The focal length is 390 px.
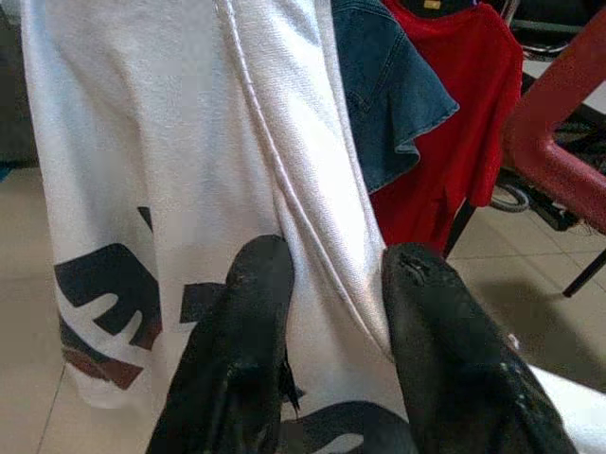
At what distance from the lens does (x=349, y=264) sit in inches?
3.51

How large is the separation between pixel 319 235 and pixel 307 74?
39 mm

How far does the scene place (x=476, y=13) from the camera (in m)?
0.546

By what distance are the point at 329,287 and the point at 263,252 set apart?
0.020 m

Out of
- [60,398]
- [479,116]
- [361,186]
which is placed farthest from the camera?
[60,398]

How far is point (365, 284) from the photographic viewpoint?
0.293ft

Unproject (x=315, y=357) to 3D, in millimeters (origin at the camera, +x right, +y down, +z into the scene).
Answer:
(2, 34, 100)

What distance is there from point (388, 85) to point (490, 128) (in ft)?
0.559

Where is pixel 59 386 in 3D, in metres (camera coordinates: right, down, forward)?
(-0.537, 0.348, 0.830)

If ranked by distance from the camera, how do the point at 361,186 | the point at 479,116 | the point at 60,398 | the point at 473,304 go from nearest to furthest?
the point at 473,304, the point at 361,186, the point at 479,116, the point at 60,398

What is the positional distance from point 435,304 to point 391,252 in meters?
0.021

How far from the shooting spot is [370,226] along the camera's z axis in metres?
0.098

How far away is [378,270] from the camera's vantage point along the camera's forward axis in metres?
0.092

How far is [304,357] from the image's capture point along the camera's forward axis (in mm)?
101

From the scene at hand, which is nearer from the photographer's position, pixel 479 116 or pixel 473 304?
pixel 473 304

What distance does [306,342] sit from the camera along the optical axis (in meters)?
0.097

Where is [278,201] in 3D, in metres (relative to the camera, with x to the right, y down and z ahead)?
(-0.007, -0.006, 0.095)

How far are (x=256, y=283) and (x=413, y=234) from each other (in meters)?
0.690

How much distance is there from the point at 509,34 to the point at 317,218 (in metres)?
0.581

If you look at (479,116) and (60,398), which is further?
(60,398)

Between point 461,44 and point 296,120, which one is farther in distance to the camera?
point 461,44

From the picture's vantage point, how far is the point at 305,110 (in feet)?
0.293

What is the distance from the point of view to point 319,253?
3.59 inches
